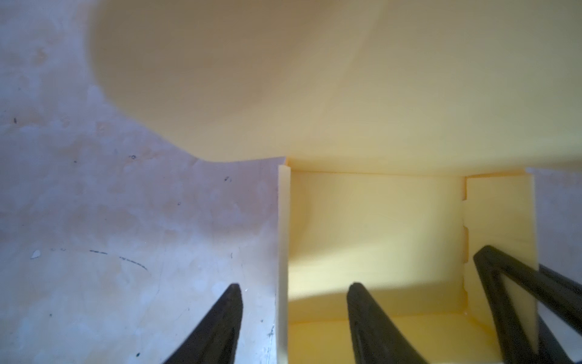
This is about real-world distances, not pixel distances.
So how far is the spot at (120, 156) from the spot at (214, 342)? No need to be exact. 166 mm
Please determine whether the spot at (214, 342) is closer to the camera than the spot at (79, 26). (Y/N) Y
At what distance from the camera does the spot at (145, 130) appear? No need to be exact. 167 mm
